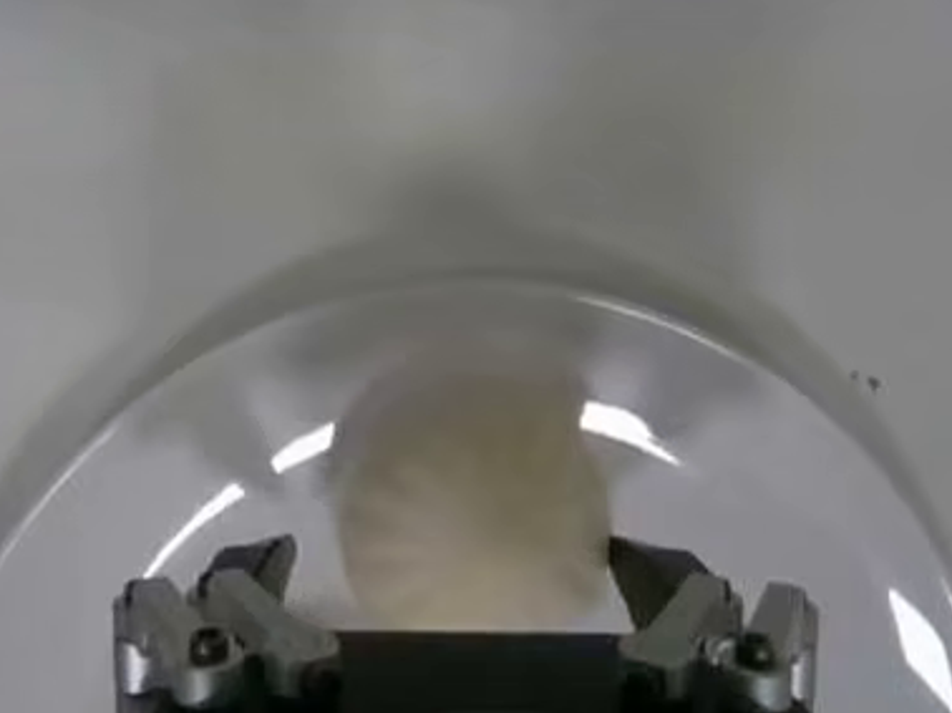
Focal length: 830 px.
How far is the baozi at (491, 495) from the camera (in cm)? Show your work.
True span ≈ 8.4 cm
Endpoints: (328, 495), (608, 495)
Apparent span = 608 - 328 = 280 px
Depth = focal length × true span / apparent span = 830 × 8.4 / 280 = 24.9 cm
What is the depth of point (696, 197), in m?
0.264
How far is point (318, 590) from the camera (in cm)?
26.0
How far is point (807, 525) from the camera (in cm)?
25.3
